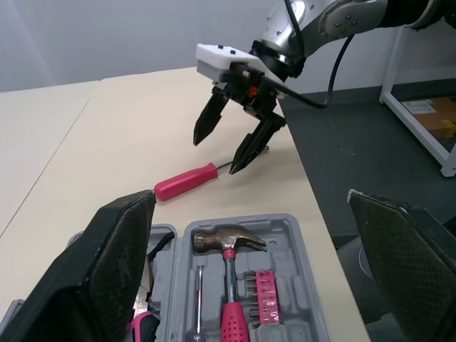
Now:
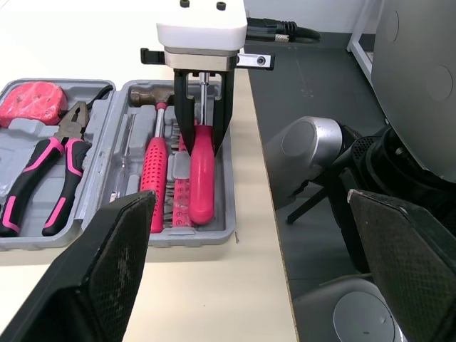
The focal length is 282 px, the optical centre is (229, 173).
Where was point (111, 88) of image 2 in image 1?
[173, 236]
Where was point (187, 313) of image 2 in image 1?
out of view
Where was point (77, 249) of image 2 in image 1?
on the gripper
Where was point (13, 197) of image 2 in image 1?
out of view
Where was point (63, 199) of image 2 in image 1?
out of view
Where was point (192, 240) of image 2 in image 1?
out of view
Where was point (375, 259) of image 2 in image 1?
on the gripper
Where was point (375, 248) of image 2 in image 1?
on the gripper
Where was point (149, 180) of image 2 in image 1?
out of view
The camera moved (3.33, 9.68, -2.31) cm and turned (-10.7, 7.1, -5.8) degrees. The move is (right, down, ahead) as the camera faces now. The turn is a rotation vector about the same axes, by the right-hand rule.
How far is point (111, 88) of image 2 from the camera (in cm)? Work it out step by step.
In image 1: (173, 236)
Lens distortion: small
Without the rotation = (173, 236) rotated by (10.7, -7.1, 5.8) degrees = (134, 176)
Shift in y = 176 - 88 = 88 px
Pixels from centre = 176 - 173 = 3 px
Depth = (focal length × move down - pixels from centre × move ahead) / shift = (282 × 9.68 - 3 × (-2.31)) / 88 = (2729.76 - (-6.93)) / 88 = 2736.69 / 88 = 31.1 cm
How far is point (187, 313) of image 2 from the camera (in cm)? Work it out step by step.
In image 1: out of view, so can't triangulate
Depth ≈ 19.4 cm
